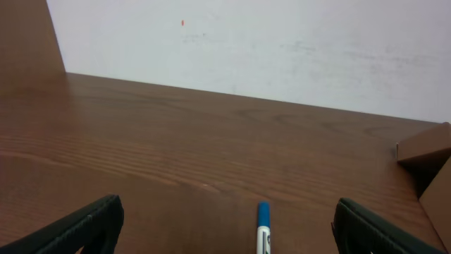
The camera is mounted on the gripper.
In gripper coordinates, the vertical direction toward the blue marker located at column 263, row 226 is down.
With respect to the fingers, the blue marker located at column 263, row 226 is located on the right.
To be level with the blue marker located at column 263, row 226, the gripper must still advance 0.115 meters.
